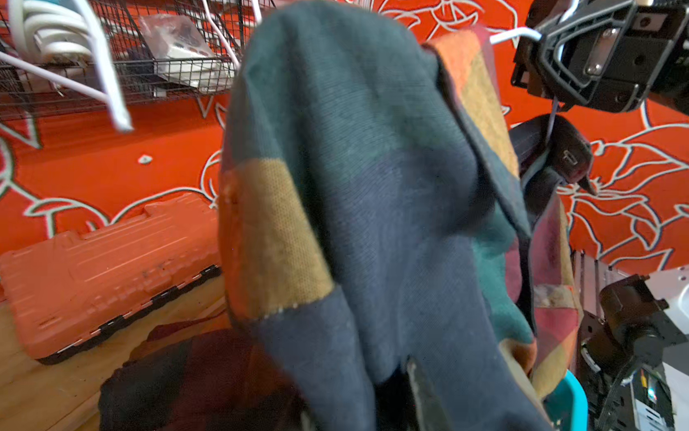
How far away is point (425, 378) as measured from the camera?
7.8 cm

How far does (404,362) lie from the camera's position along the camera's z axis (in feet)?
0.286

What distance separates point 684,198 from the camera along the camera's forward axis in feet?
1.618

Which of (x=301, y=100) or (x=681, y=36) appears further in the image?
(x=681, y=36)

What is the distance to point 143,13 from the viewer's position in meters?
0.431

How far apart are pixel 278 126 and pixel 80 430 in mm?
447

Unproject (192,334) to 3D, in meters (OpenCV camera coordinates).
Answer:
(-0.129, 0.096, 0.251)

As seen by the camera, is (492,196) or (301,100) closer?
(301,100)

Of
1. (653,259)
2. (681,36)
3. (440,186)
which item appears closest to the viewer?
(440,186)

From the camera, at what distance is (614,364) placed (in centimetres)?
36.5

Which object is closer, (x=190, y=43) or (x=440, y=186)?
(x=440, y=186)

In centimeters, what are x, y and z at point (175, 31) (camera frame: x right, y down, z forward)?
(-22.5, -23.2, 39.1)

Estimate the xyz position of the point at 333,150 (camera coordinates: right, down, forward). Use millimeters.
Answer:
(-2, -15, 66)

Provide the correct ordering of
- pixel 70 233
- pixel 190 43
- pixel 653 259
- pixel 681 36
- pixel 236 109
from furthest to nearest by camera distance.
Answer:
pixel 653 259, pixel 70 233, pixel 190 43, pixel 681 36, pixel 236 109

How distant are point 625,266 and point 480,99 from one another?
806 millimetres

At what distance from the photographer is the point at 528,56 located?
17.1 cm

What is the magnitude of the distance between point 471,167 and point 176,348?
0.260 meters

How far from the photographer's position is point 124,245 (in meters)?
0.467

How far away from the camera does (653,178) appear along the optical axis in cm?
51.3

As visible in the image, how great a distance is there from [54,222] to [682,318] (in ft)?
2.918

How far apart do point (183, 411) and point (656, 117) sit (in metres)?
0.828

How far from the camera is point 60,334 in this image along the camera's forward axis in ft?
1.182

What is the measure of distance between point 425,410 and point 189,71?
444 mm
